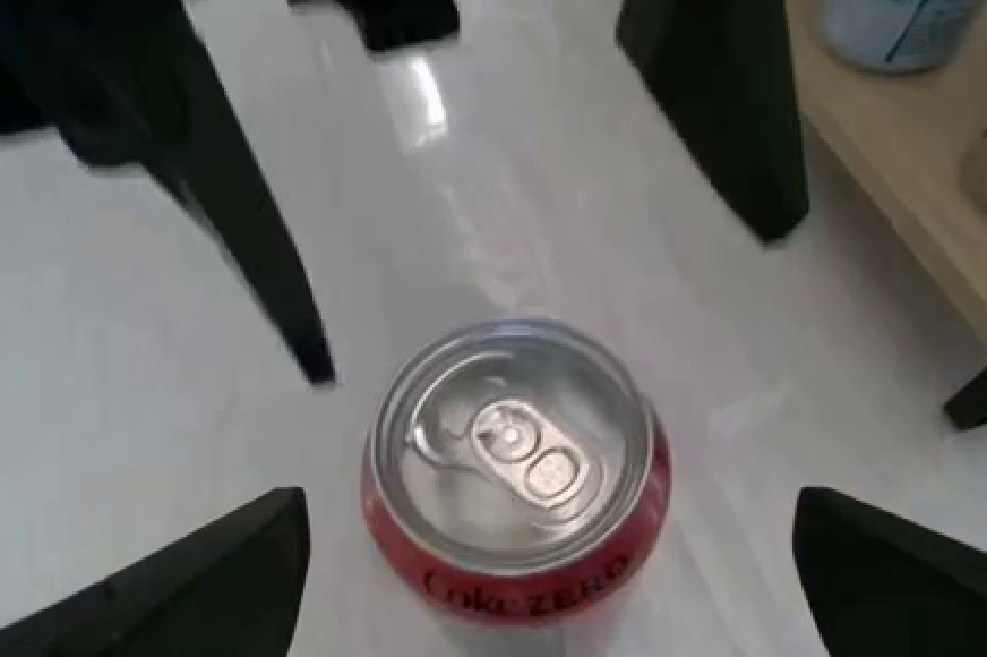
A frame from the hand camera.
Ignore everything else; how wide is the can in m? A rough figure will do.
=> 0.06 m
checking depth order, the shelf board or the can nearer the camera?
=> the can
